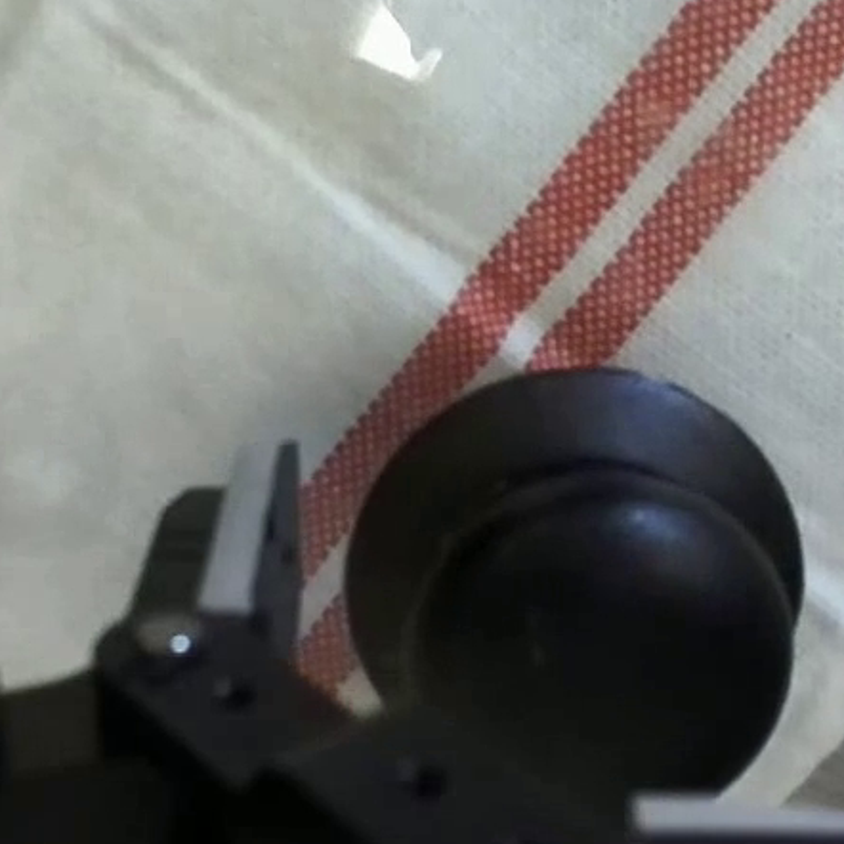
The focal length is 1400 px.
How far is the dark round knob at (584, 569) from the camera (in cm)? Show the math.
Actual span: about 5.8 cm
Opposite edges: (386, 470), (789, 672)
Apparent span = sqrt((789 - 386)^2 + (672 - 470)^2) = 451 px
Depth = focal length * actual span / apparent span = 1400 * 5.8 / 451 = 18.0 cm
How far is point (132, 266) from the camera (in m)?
0.206
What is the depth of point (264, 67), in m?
0.199
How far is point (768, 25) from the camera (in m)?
0.199
